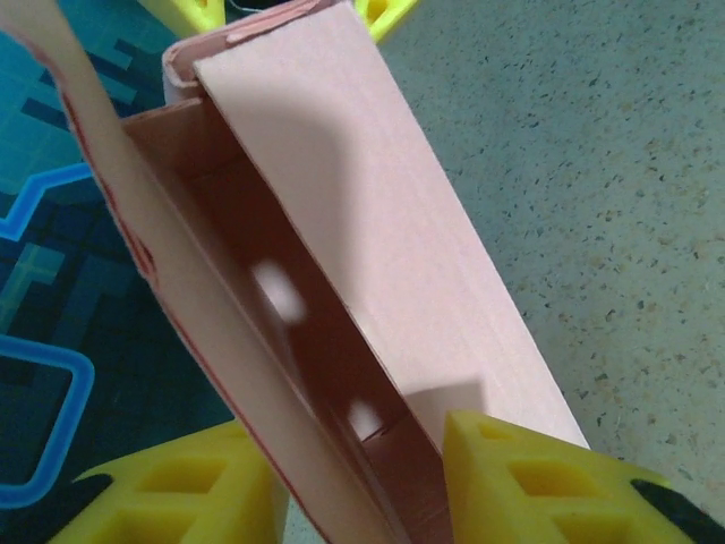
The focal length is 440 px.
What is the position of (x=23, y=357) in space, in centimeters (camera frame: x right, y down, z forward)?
(-30.6, 7.8, 39.3)

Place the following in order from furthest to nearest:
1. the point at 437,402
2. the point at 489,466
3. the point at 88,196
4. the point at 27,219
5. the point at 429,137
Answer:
1. the point at 88,196
2. the point at 27,219
3. the point at 429,137
4. the point at 437,402
5. the point at 489,466

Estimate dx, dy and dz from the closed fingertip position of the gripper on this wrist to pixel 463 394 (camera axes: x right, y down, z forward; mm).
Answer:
(22, -6, 7)

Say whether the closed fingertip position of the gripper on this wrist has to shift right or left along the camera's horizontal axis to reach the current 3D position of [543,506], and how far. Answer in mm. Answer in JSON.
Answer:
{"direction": "right", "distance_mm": 22}

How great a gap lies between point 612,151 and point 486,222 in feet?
0.22

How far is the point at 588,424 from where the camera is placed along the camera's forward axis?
5.81 inches

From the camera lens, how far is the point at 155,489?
6.5cm

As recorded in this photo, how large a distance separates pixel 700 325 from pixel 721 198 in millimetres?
41

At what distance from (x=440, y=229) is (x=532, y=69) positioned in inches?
7.34

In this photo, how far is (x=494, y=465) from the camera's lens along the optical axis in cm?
6.6

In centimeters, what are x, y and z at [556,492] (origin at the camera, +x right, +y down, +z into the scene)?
(3.1, 3.5, 7.0)

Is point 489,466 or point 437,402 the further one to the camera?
point 437,402

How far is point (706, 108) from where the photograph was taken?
14.9cm

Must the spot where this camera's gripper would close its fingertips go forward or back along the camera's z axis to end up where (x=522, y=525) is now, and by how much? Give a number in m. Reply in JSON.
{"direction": "back", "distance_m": 0.040}

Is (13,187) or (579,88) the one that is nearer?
(579,88)

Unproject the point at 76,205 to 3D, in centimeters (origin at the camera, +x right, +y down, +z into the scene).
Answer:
(-29.5, -6.8, 45.1)

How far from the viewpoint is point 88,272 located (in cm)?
44.1

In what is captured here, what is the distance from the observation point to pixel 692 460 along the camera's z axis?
120 mm

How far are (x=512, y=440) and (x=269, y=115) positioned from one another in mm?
75

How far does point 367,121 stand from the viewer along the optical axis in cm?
9.3

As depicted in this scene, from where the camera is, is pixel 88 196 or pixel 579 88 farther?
pixel 88 196

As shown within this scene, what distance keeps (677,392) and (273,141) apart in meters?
0.13

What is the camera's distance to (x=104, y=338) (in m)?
0.43

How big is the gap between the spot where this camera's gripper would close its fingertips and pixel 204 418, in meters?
0.42

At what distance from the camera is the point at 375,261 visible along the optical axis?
96 millimetres

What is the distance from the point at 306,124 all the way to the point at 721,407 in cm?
13.1

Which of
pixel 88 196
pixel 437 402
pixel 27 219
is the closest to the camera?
pixel 437 402
